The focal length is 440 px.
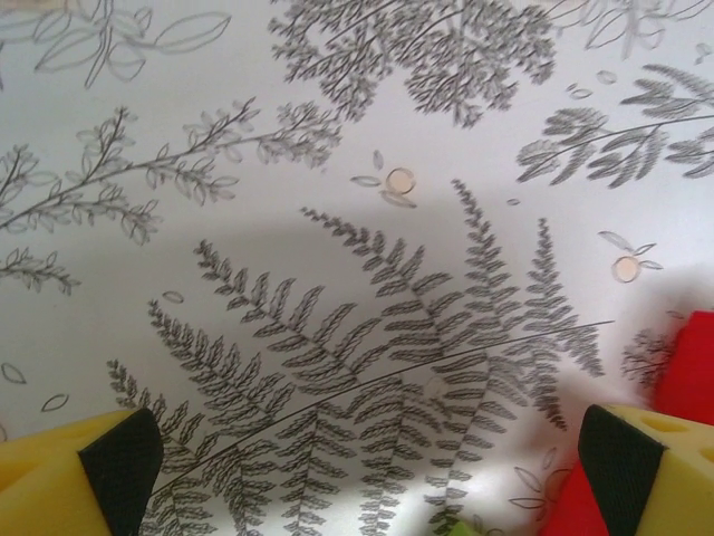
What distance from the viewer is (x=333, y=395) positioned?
118 millimetres

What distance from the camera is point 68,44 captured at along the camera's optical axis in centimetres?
11.1

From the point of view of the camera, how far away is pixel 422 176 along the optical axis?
4.81 inches

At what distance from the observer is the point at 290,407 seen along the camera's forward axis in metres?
0.116

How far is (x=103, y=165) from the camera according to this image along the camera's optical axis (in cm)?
11.1

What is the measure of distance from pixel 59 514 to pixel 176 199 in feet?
0.241

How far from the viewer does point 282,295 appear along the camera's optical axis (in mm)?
117

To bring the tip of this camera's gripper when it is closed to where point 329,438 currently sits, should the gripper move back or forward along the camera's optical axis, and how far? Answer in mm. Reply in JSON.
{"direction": "forward", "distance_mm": 24}

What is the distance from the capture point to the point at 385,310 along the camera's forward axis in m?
0.120

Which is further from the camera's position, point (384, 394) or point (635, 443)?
point (384, 394)

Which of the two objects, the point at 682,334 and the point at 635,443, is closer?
the point at 635,443

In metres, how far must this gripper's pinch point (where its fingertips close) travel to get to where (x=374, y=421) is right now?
0.027

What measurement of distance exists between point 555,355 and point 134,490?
0.365ft

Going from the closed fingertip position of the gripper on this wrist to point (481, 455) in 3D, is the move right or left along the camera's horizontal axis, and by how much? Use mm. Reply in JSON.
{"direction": "right", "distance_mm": 32}

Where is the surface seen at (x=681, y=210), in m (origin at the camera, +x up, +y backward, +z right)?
(0.018, -0.132, 0.099)

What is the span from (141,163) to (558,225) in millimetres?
117

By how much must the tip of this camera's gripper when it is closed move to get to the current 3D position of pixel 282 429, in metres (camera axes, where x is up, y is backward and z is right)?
(-0.009, -0.022, -0.023)

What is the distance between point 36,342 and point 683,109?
196mm

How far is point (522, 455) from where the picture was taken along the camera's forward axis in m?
0.124

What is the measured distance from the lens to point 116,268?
4.38 inches

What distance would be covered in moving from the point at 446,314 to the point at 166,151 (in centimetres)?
8.7

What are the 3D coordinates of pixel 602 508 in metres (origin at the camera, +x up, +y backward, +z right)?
(-0.048, -0.086, 0.049)

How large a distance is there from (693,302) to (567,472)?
0.065m

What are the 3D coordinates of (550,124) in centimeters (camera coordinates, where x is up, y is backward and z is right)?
(4.3, -12.8, 5.6)
